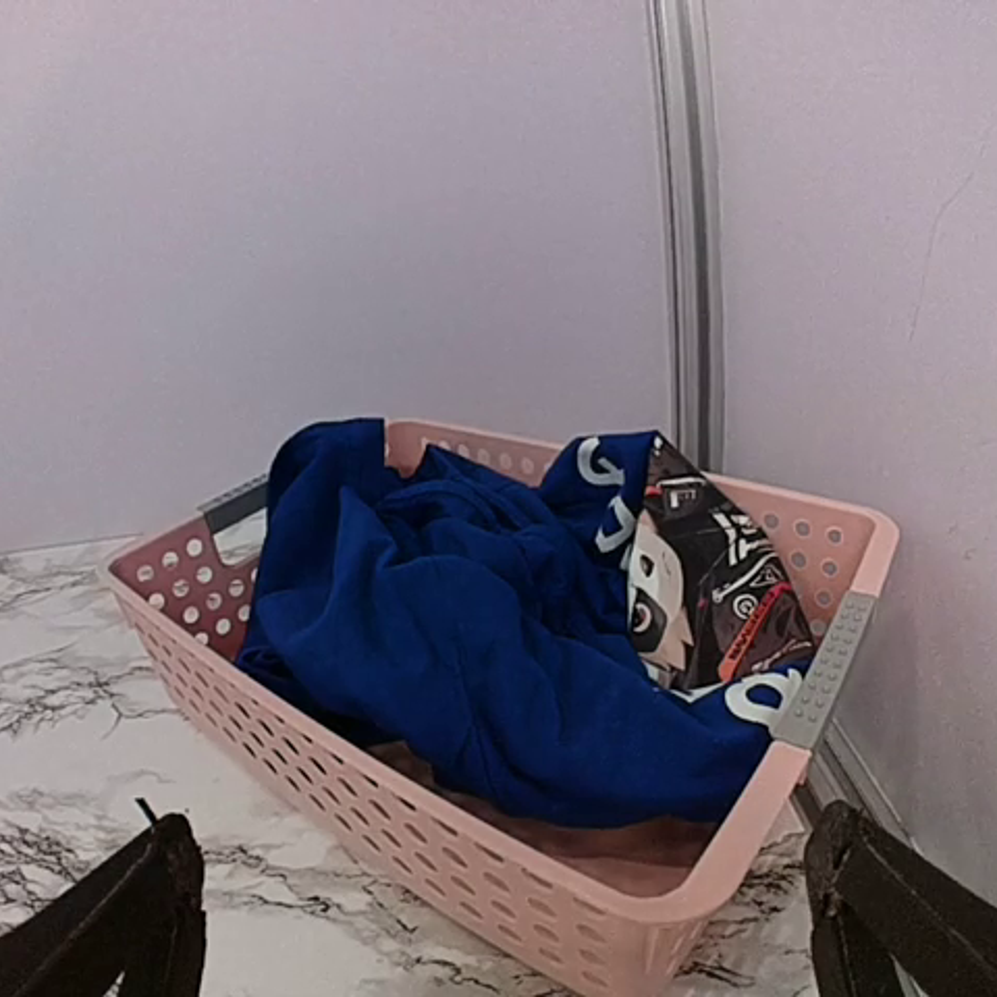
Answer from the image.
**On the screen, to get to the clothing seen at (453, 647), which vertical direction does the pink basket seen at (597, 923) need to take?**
Up.

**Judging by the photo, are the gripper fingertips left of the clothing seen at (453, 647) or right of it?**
Right.

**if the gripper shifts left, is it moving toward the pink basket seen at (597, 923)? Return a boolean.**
False

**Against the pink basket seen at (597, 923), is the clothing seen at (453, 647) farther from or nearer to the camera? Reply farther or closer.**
Farther.

